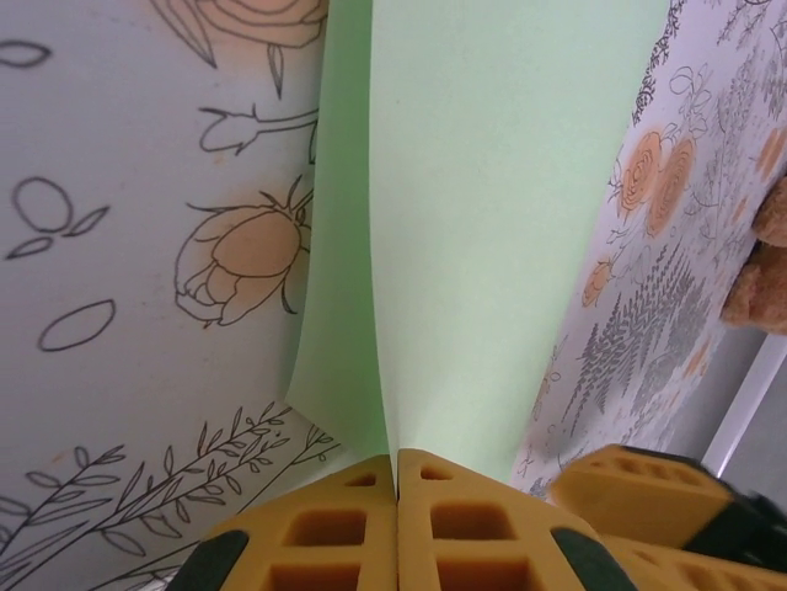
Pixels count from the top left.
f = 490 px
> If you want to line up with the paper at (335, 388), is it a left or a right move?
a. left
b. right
a
